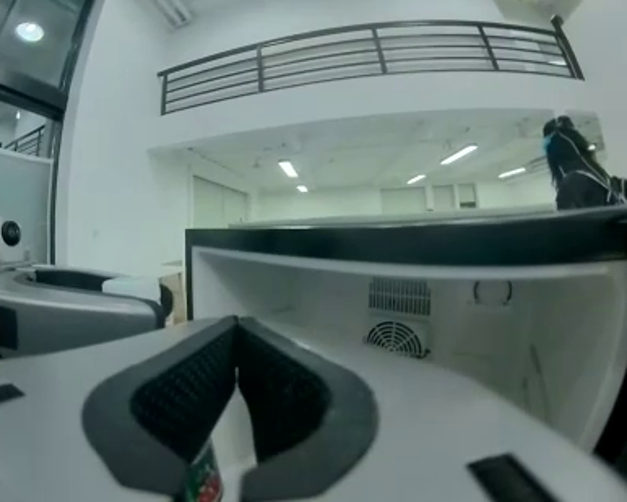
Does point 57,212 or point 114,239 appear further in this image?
point 114,239

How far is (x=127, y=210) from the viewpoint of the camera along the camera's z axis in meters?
2.42

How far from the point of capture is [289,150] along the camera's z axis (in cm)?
404.9

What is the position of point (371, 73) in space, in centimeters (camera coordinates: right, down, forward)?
(81.9, -206.7, 254.7)

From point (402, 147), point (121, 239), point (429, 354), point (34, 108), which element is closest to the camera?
point (429, 354)

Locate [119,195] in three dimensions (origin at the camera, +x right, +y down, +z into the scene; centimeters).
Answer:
(-228.0, -58.2, 225.3)

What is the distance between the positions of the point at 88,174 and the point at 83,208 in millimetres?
382

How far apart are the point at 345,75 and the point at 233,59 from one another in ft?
5.14

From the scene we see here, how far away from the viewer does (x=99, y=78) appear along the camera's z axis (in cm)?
159.7

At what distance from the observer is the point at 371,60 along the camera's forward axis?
248.8 cm

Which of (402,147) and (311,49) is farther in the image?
(402,147)

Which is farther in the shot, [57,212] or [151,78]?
[151,78]

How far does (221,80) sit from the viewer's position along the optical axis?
2.61 meters

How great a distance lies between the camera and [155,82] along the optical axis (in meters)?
2.53

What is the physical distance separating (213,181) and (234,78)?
272.9 cm

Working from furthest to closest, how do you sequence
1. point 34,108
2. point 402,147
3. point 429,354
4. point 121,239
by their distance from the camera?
point 402,147 > point 121,239 > point 34,108 > point 429,354

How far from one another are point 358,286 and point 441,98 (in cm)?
291.9

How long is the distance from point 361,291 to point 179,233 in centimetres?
400.3

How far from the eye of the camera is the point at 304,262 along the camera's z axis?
18.6 centimetres

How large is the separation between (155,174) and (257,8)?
3.01m

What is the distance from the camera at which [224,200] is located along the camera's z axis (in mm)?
5652

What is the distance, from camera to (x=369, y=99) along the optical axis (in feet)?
7.84

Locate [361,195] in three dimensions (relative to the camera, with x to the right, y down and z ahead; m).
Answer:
(1.422, -1.555, 7.147)
